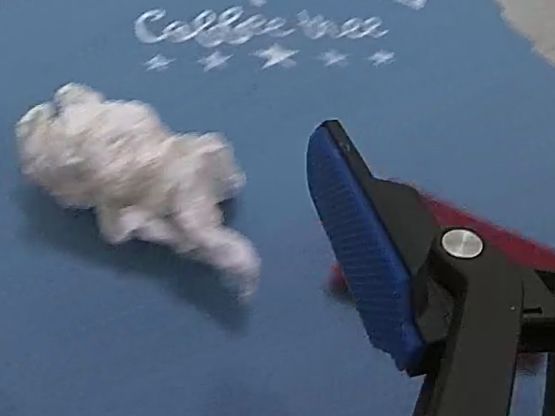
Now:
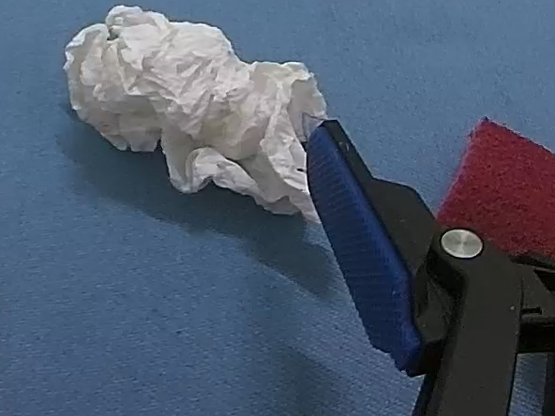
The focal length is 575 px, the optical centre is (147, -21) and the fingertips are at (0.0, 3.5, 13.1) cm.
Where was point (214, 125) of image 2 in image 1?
[138, 187]
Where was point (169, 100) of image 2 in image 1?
[100, 168]
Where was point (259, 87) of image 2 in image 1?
[176, 156]
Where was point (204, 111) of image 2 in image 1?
[129, 177]
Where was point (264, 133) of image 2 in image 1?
[178, 195]
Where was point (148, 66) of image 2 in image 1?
[83, 140]
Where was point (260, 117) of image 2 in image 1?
[175, 181]
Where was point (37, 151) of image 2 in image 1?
out of view
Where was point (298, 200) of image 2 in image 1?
[208, 251]
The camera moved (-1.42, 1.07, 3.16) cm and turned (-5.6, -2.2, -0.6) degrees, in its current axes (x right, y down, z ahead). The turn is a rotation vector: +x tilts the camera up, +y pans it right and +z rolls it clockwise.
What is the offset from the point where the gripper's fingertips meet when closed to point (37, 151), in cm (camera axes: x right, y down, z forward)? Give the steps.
Same point in image 1: out of view, so can't triangulate
Depth by eye ≈ 16.7 cm
Right of the camera ≈ -3.3 cm
Down from the camera ≈ 5.2 cm
From the fingertips = (right, down, depth) − fingertips = (-3.3, 5.2, 16.7) − (0.0, 3.5, 13.1) = (-3.3, 1.7, 3.6) cm
Between the fingers? no
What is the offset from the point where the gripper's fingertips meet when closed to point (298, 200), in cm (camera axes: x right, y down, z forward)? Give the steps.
Same point in image 1: (208, 251)
Lens distortion: large, but it has little effect on this depth
With the camera's turn undone = (208, 251) rotated by (5.6, 2.2, 0.6) degrees = (225, 187)
Disparity in x = 225 − 298 = -73 px
Pixels from centre = 225 − 147 = 78 px
Depth = (focal length × move right − pixels from centre × move ahead) ÷ disparity = (575 × (-1.42) − 78 × 3.16) ÷ (-73) = (-816.5 − 246.48) ÷ (-73) = -1062.98 ÷ (-73) = 14.6 cm
Right of the camera ≈ 4.1 cm
Down from the camera ≈ 6.1 cm
From the fingertips = (right, down, depth) − fingertips = (4.1, 6.1, 14.6) − (0.0, 3.5, 13.1) = (4.1, 2.6, 1.5) cm
Between the fingers? no
